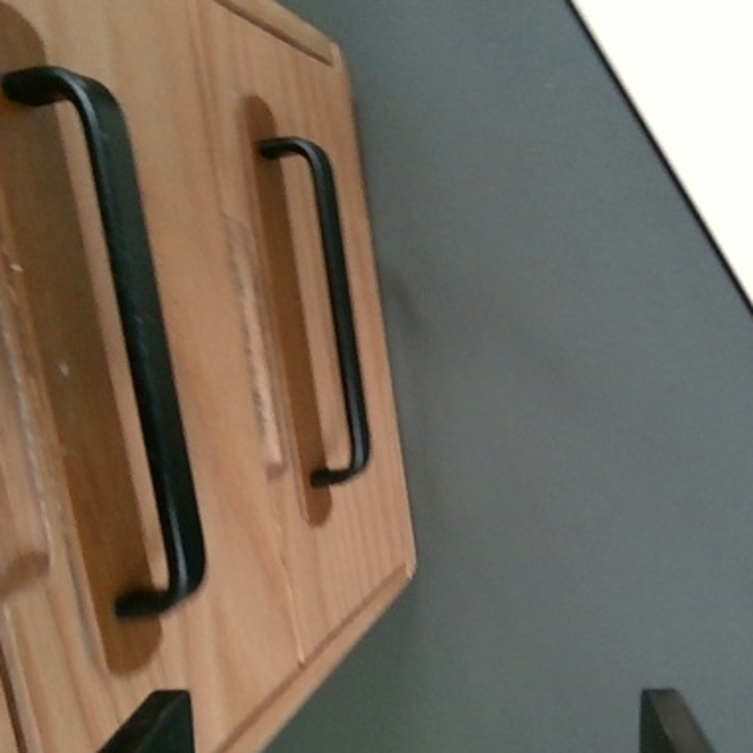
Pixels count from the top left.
Q: For this image, determine the depth of the black handle at (38,85).
A: 0.218 m
Q: Relative to where the hand is now, is the black handle at (38,85) left or right?
A: left
Q: In this wrist-cam shot, should you move up or down to point straight at the black handle at (38,85)?
A: up
